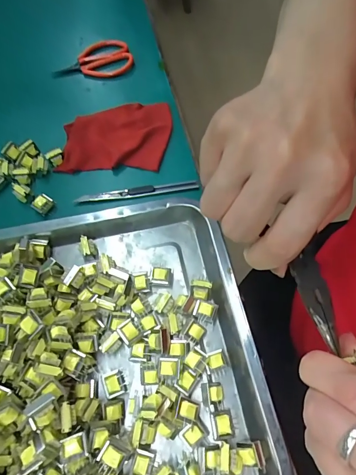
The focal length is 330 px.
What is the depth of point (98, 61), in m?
0.47
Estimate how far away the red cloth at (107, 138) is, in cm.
40.3
